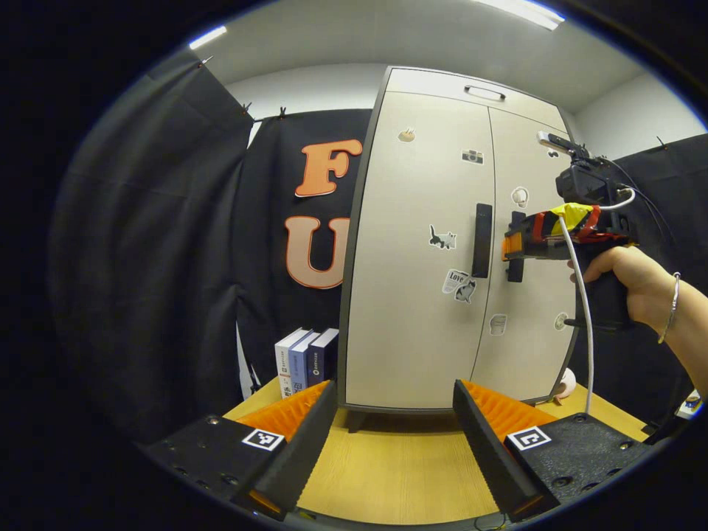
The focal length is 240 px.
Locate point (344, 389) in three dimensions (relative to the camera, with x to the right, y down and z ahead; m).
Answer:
(-0.032, 0.304, 0.452)

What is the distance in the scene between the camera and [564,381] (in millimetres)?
435

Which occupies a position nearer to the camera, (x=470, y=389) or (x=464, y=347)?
(x=470, y=389)

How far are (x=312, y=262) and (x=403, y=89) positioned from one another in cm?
78.6

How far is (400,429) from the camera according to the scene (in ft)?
1.586

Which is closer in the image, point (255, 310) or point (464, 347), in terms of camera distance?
point (464, 347)

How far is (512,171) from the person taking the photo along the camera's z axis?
0.390 meters

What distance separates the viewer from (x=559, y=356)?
0.367 m

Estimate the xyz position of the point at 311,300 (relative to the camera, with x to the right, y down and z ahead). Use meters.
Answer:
(-0.185, 0.169, 0.995)

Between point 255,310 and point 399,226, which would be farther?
point 255,310

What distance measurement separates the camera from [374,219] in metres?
0.432

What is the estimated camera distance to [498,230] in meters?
0.397

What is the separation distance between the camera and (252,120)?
0.962m

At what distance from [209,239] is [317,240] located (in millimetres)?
490

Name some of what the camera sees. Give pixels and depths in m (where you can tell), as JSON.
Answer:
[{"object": "tall beige double-door shoe cabinet", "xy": [435, 243], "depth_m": 0.417}, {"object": "light wooden table", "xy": [399, 464]}]

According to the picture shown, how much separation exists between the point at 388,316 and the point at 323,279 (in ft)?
1.891

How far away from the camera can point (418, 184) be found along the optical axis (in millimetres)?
420

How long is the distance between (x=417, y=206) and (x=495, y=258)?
19.4cm
